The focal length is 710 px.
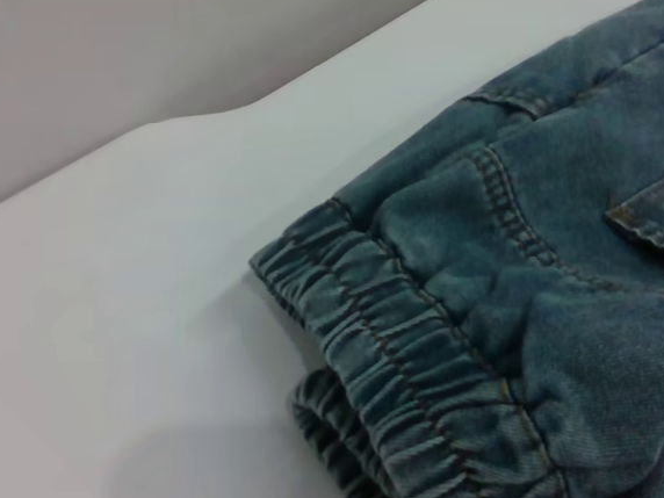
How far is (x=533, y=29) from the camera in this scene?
391 millimetres

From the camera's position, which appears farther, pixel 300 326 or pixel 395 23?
pixel 395 23

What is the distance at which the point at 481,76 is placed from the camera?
0.372 m

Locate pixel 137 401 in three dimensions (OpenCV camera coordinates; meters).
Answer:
(-0.074, 0.058, 0.269)

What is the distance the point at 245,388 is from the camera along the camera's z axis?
0.276 meters

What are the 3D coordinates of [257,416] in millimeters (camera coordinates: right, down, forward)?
(-29, 64, 270)

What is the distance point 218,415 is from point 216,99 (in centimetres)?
17.6

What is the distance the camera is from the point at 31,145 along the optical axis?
321mm

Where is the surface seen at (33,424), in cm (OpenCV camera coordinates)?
(-11.2, 6.6, 26.4)

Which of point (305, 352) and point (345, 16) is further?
point (345, 16)

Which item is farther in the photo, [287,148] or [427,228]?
[287,148]

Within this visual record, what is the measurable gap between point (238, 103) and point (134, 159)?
71 millimetres

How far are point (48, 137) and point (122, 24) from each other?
0.062 m

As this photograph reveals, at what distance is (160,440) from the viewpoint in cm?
26.0

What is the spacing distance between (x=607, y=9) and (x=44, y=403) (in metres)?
0.348

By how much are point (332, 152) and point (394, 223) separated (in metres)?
0.085

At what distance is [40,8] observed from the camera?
0.282 meters

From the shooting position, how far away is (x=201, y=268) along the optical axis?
1.004 ft

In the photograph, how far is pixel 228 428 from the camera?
0.264 meters

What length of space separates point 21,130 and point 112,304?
0.298 feet

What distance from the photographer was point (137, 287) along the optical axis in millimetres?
299
